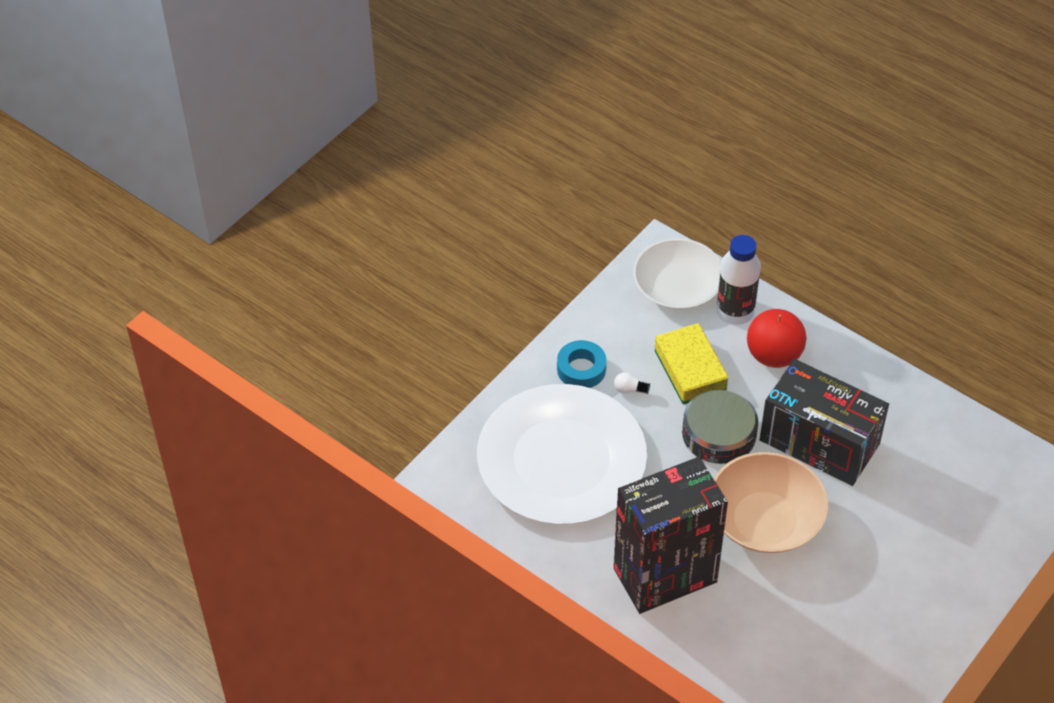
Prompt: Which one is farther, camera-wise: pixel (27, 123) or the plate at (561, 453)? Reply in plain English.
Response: pixel (27, 123)

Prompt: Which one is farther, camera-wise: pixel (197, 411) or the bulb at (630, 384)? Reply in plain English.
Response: the bulb at (630, 384)

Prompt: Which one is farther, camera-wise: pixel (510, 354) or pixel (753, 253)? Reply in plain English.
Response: pixel (510, 354)

